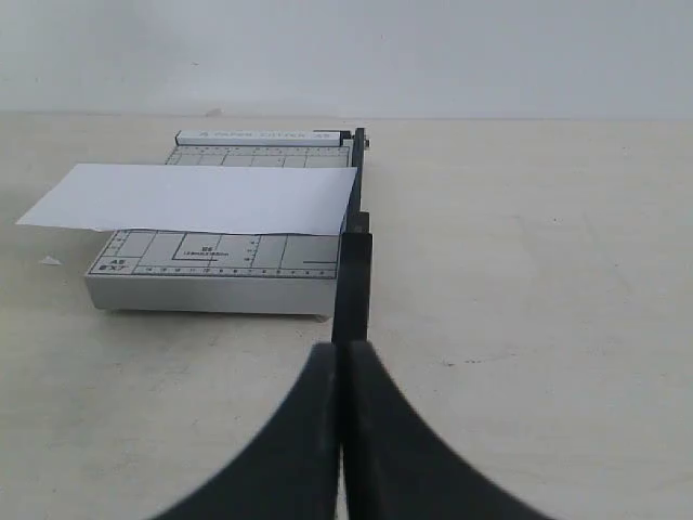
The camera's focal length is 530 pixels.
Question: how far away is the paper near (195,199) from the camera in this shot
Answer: 44.6 centimetres from the camera.

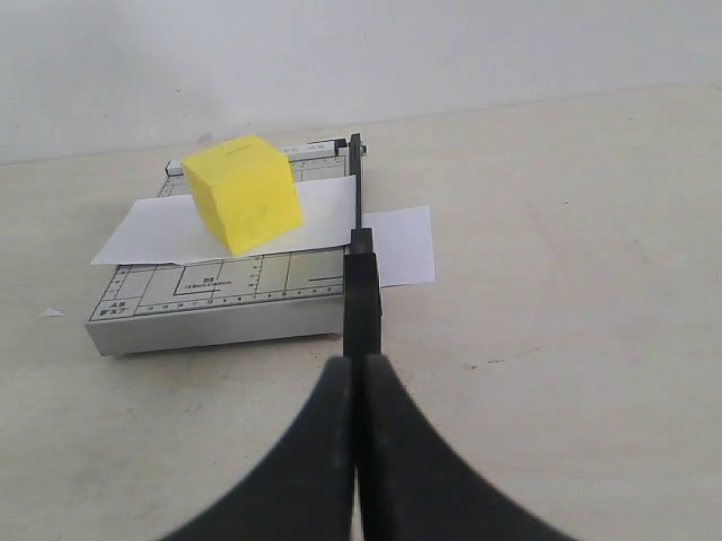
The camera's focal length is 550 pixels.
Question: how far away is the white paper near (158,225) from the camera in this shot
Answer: 46.0 centimetres from the camera.

